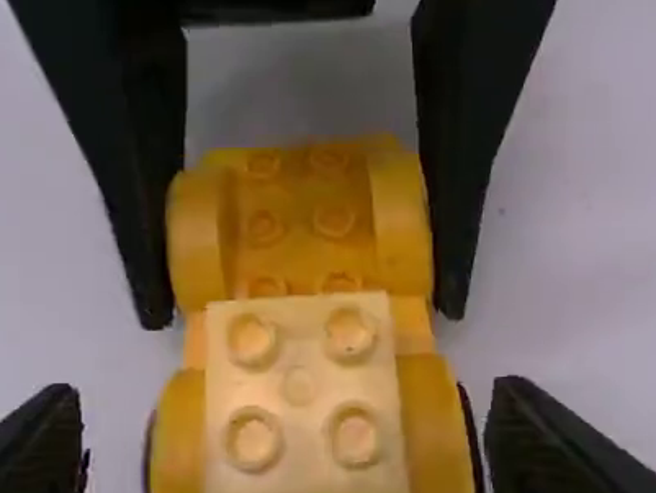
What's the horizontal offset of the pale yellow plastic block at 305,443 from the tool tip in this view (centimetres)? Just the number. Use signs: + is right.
+0.3

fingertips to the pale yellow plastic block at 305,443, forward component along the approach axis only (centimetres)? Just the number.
0.6

